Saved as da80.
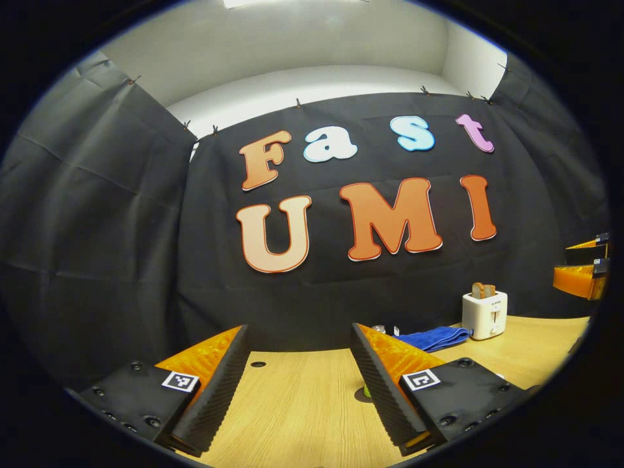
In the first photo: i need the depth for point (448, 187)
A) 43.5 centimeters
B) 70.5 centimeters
B
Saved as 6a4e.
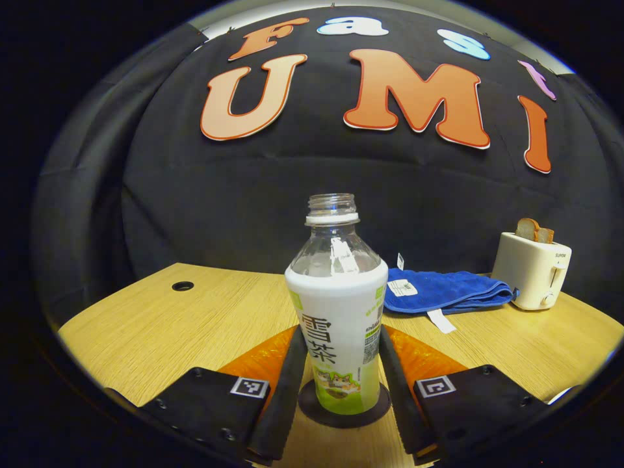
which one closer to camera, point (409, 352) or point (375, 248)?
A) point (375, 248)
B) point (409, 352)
B
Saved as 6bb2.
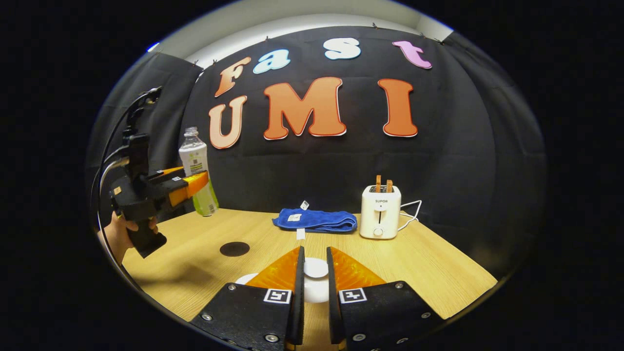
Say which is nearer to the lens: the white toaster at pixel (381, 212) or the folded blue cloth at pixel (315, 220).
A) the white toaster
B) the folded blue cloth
A
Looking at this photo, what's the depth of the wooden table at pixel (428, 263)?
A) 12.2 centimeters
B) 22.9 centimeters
B
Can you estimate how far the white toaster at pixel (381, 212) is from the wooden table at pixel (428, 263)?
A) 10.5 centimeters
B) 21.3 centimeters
B
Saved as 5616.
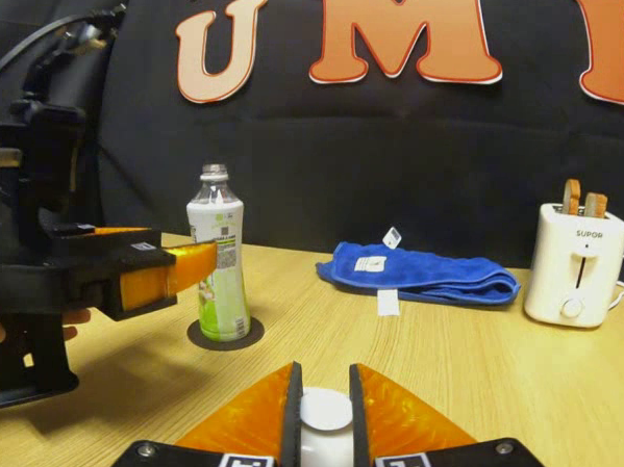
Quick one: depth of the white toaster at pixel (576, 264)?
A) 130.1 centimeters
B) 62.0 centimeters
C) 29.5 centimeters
C
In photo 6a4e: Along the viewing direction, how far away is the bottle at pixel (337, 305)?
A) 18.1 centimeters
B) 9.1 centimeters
B
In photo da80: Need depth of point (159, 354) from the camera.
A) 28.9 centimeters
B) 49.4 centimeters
B
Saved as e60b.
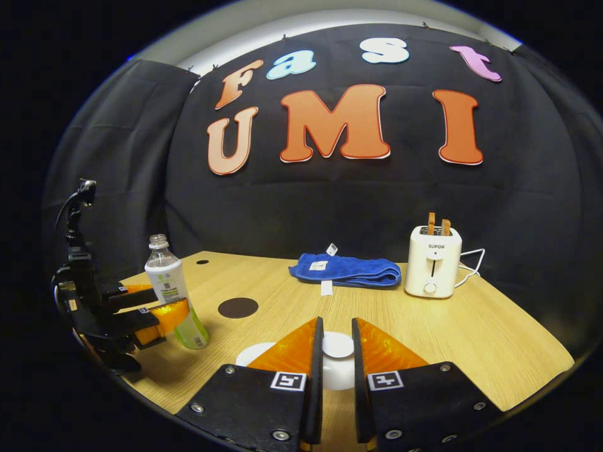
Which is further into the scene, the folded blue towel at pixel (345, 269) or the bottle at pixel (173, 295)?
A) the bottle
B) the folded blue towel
B
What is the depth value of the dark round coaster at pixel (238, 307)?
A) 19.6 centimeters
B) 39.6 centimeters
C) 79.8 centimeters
B
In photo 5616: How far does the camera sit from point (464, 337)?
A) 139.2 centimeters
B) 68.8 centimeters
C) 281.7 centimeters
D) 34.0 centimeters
D
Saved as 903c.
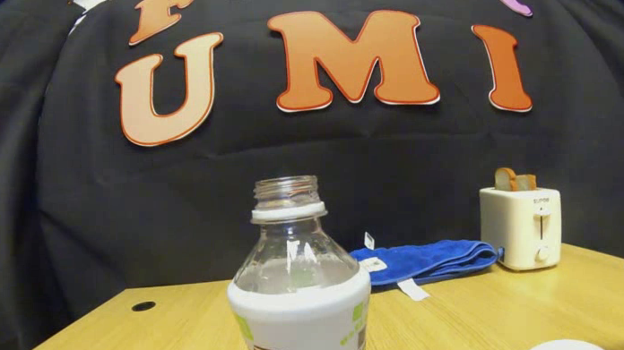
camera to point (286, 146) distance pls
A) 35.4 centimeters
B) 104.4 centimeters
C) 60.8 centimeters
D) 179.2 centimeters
C
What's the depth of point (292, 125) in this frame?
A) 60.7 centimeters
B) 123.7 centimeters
A
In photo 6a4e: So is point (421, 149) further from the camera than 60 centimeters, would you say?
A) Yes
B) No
B
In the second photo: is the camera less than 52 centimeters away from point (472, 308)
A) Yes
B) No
A
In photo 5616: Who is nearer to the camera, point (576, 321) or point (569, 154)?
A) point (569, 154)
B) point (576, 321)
B
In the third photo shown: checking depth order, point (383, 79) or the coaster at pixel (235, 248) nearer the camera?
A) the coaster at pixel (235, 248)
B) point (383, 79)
A
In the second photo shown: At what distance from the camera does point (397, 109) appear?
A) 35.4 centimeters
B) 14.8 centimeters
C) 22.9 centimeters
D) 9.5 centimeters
A
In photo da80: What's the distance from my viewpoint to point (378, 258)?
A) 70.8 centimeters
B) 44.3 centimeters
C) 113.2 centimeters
A
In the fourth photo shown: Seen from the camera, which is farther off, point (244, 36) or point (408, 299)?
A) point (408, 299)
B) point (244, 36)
B
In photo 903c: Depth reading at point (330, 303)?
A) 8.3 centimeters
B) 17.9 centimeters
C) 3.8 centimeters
A
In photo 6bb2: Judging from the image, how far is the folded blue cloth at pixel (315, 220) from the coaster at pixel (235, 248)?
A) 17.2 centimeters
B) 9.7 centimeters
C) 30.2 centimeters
C
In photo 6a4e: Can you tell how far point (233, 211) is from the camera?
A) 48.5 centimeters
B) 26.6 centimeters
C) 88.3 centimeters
A
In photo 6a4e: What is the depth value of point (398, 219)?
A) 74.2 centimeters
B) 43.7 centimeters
B
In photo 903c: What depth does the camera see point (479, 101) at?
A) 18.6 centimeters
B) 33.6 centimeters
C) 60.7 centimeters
C
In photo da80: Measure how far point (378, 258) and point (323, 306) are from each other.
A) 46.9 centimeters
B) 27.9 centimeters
B
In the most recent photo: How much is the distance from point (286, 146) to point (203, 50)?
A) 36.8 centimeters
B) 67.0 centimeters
A
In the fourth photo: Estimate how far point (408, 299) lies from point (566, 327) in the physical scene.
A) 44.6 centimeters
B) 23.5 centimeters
B
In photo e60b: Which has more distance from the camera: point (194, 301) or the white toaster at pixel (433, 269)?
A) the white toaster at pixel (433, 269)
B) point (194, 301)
B
